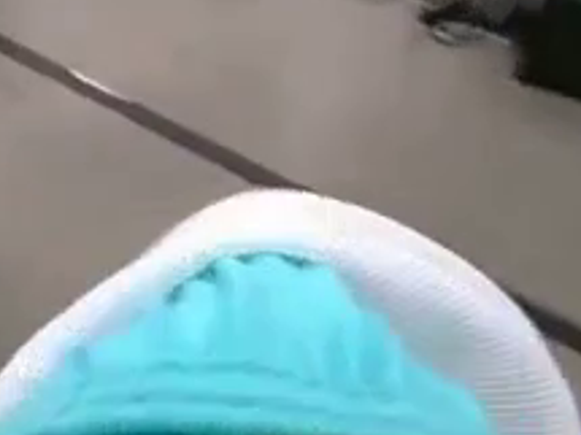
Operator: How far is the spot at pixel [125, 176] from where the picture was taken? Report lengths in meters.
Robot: The camera is 2.17 m from the spot at pixel [125, 176].
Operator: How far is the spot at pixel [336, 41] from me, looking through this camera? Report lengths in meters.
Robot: The camera is 2.77 m from the spot at pixel [336, 41].
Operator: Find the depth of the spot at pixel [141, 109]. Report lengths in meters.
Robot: That's 2.41 m.
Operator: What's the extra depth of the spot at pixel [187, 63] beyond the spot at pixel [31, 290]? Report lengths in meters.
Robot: It's 0.79 m farther away.
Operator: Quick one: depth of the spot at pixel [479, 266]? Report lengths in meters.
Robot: It's about 2.03 m away.
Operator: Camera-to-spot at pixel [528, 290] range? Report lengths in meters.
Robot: 1.98 m.
